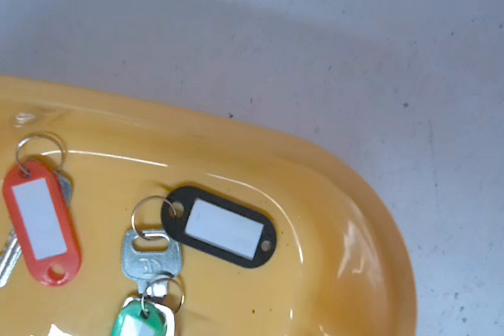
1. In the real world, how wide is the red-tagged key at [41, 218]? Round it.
~0.02 meters
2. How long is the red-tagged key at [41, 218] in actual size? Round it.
~0.05 meters
